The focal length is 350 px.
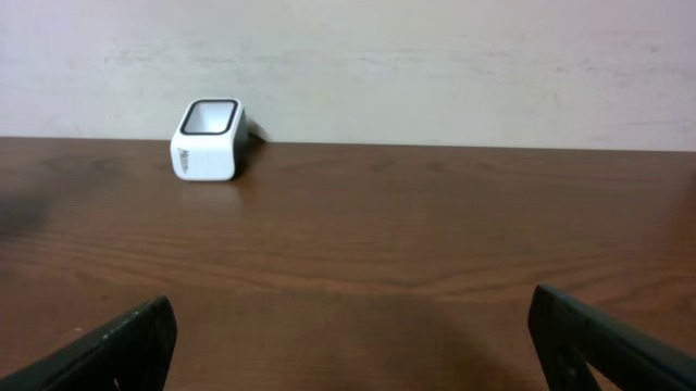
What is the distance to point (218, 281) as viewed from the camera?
0.333 m

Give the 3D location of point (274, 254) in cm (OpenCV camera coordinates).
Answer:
(-7.2, 6.3, 36.4)

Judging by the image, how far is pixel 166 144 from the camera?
0.619m

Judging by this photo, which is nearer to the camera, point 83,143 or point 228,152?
point 228,152

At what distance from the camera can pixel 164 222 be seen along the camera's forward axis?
41.8 cm

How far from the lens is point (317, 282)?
0.330 m

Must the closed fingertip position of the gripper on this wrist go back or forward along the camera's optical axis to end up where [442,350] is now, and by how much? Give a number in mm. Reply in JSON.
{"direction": "forward", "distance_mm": 173}

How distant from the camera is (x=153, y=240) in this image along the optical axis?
0.387m

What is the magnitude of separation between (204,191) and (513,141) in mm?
493

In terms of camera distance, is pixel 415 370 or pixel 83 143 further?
pixel 83 143

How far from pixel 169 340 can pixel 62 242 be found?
0.397 m

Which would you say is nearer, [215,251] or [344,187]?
[215,251]

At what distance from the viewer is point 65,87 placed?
606 millimetres

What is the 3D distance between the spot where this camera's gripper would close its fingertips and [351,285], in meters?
0.237

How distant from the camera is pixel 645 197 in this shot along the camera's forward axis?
0.455 m

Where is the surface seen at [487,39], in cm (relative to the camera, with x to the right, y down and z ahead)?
(21.0, -22.7, 51.6)

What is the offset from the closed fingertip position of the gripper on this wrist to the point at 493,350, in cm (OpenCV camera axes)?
(11.3, 8.4, 17.2)

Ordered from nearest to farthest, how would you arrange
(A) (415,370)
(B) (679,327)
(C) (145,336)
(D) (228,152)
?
(C) (145,336)
(A) (415,370)
(B) (679,327)
(D) (228,152)

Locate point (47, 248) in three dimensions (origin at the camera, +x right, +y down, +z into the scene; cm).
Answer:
(-32.2, 5.9, 37.8)

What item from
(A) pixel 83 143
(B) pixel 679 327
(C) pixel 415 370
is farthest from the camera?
(A) pixel 83 143

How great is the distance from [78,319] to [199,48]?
1.390 feet

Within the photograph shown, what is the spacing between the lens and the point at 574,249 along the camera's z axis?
36.5 cm

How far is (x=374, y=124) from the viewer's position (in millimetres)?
592

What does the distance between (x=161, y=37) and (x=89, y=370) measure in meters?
0.610

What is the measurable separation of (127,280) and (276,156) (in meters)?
0.292

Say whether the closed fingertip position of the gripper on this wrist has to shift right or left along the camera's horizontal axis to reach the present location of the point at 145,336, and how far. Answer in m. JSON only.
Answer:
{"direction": "left", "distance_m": 0.046}

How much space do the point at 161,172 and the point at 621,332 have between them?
22.45 inches
